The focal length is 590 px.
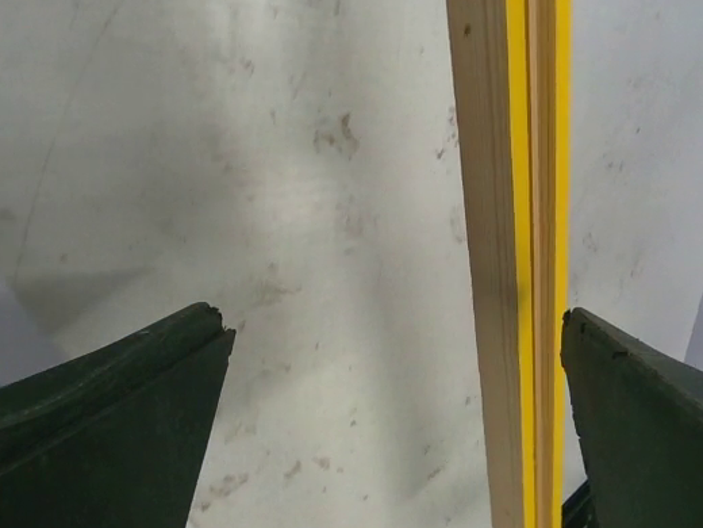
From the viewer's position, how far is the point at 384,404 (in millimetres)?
274

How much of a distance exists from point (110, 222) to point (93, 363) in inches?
2.54

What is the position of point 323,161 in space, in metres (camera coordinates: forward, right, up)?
(0.204, -0.009, 0.035)

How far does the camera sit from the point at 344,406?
25.5 cm

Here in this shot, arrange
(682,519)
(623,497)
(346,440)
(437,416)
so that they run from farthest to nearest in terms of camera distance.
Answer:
(437,416)
(346,440)
(623,497)
(682,519)

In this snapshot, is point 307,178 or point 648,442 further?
point 307,178

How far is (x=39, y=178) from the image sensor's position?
5.76 inches

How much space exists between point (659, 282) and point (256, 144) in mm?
463

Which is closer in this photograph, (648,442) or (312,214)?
(648,442)

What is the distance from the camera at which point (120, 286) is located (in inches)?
6.66

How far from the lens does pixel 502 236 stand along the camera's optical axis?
149 mm

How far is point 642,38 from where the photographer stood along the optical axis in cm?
34.6

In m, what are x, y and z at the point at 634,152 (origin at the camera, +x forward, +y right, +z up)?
(0.391, 0.199, 0.078)

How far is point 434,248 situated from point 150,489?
0.176 metres

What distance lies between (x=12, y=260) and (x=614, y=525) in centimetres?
14.6

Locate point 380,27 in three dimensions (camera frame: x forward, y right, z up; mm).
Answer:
(202, 10, 82)

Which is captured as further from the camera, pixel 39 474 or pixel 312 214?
pixel 312 214

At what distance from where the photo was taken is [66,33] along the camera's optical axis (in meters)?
0.140

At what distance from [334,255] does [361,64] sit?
69 millimetres

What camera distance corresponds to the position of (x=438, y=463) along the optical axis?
329 mm

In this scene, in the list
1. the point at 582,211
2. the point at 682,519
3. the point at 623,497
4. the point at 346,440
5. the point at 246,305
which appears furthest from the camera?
the point at 582,211

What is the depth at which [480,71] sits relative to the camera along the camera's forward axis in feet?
0.429
